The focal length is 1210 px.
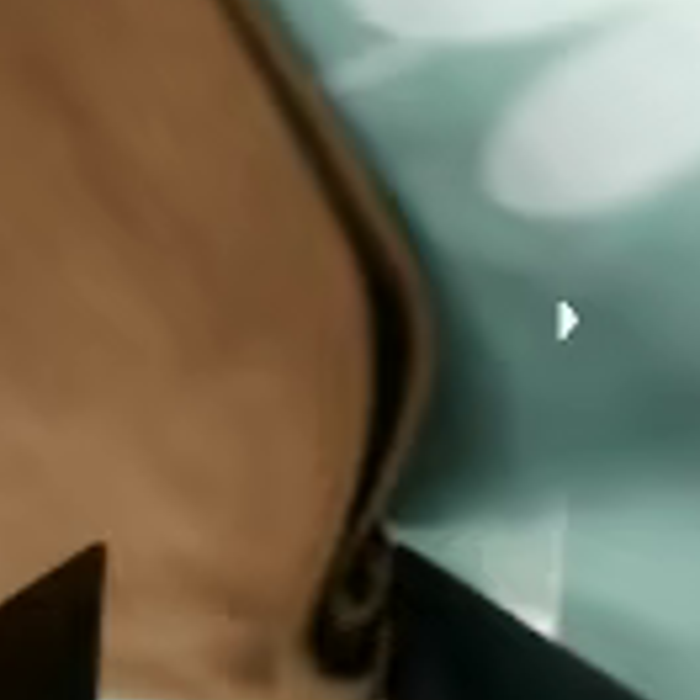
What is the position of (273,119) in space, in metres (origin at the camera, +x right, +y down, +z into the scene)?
(-0.008, -0.024, 0.124)

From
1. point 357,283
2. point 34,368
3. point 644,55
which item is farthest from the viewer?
point 34,368

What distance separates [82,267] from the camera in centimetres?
15.3

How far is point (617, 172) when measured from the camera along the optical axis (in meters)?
0.114

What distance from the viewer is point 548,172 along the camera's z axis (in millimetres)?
117

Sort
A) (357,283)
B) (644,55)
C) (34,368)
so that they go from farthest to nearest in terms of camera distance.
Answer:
(34,368), (357,283), (644,55)

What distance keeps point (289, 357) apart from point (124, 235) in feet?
0.082

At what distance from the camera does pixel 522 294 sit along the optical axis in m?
0.129

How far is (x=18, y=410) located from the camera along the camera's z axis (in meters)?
0.178

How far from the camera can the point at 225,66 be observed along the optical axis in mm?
122

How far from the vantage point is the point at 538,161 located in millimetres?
117

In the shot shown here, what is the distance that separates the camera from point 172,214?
139 mm

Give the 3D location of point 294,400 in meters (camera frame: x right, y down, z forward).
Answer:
(-0.007, 0.006, 0.152)

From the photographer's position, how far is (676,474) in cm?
13.9

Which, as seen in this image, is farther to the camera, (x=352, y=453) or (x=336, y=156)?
(x=352, y=453)

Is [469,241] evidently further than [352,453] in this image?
No

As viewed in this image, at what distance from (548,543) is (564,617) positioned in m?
0.018

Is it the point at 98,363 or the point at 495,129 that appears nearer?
the point at 495,129

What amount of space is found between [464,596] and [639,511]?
3.7 cm

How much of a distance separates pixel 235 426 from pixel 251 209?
37 millimetres

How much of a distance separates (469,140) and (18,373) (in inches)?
3.31

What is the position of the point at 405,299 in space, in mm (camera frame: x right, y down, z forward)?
(6, -6, 134)

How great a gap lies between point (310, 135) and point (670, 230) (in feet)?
0.119
